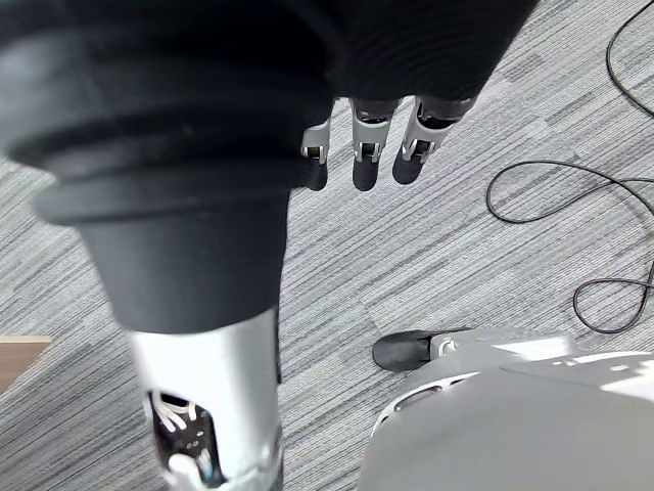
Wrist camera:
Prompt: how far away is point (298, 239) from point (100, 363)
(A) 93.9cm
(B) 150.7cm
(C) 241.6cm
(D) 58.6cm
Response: (D) 58.6cm

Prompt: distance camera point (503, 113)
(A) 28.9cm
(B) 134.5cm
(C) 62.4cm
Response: (C) 62.4cm

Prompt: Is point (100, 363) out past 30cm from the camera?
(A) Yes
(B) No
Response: (A) Yes

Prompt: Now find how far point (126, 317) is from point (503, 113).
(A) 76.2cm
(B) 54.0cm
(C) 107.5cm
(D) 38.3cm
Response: (A) 76.2cm

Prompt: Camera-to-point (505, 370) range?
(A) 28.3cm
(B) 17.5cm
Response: (B) 17.5cm

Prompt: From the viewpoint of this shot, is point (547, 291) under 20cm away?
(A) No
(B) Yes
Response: (A) No

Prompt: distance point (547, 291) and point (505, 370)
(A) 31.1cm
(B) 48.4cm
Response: (B) 48.4cm

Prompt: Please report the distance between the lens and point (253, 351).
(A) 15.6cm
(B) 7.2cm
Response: (B) 7.2cm

